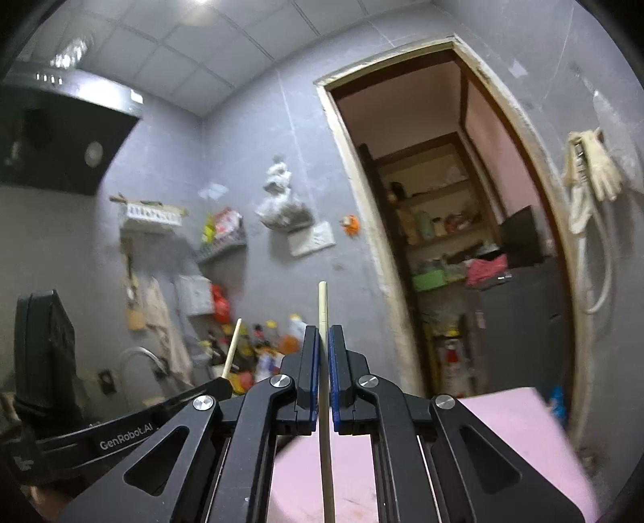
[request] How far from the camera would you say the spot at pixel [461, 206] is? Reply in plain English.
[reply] From the lens, the spot at pixel [461, 206] is about 1.83 m away.
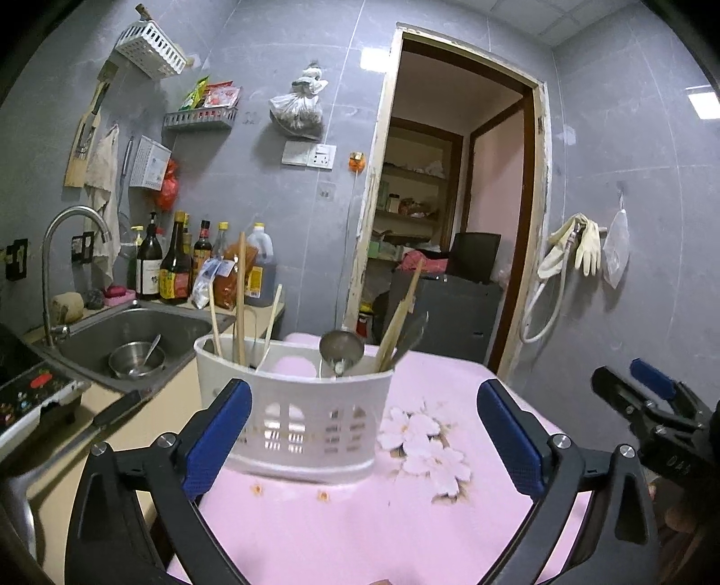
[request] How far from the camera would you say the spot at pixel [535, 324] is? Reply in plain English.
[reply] From the lens, the spot at pixel [535, 324] is about 1.02 m away.
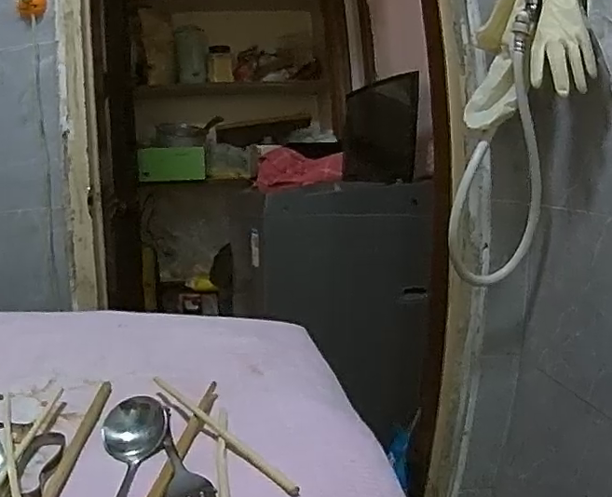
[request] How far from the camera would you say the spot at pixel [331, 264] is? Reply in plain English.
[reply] From the lens, the spot at pixel [331, 264] is about 1.41 m away.
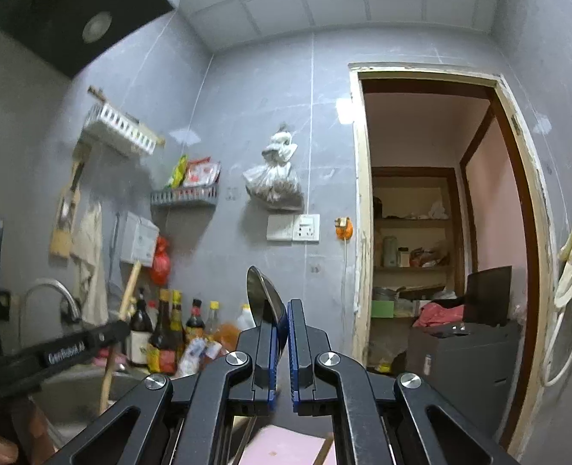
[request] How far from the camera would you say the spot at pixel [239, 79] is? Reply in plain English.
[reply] From the lens, the spot at pixel [239, 79] is about 1.12 m away.
